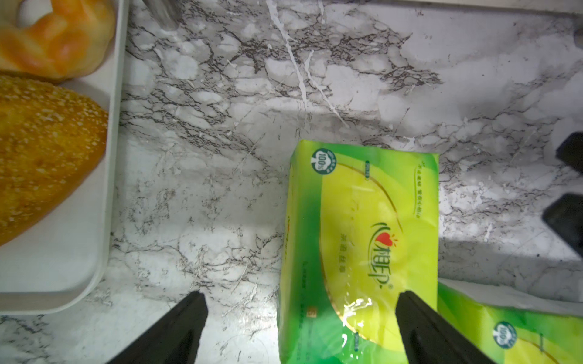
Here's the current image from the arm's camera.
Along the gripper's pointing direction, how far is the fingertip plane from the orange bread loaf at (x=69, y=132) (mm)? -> 74mm
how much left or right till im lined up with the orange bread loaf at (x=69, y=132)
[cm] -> left: 15.2cm
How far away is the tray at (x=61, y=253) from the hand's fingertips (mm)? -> 189mm
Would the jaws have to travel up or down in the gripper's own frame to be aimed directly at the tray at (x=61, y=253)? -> down
